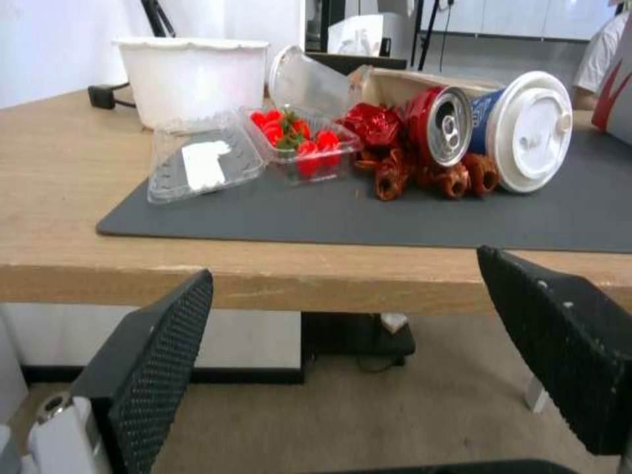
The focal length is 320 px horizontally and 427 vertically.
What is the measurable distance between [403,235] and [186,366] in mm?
174

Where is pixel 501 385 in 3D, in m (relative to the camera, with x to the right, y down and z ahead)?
(0.640, 0.371, 1.104)

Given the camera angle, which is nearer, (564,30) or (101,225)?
(101,225)

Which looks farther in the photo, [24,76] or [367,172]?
[24,76]

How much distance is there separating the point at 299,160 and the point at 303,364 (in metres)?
0.858

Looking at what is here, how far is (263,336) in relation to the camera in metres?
0.991

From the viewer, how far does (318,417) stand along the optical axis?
968mm

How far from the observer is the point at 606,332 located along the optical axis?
6.8cm

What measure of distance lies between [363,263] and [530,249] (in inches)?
4.95

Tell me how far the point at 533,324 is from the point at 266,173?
0.806ft

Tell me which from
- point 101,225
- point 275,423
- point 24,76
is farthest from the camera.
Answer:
point 275,423

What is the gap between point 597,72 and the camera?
1573mm

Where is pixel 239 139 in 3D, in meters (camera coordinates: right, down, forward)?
(-0.087, -0.086, 0.350)

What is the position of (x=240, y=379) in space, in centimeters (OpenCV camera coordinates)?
(-25.3, 33.4, 103.5)

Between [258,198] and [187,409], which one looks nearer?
[258,198]

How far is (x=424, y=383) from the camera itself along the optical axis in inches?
42.99

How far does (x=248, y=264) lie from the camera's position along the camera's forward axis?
0.195 metres

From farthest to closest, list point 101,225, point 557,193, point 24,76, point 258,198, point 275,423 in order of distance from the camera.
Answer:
1. point 275,423
2. point 24,76
3. point 557,193
4. point 258,198
5. point 101,225

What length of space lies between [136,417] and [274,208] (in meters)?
0.192

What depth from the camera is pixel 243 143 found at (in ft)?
1.101

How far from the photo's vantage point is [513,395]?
3.539 feet

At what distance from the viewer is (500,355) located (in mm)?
1212

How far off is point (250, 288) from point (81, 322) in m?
1.008
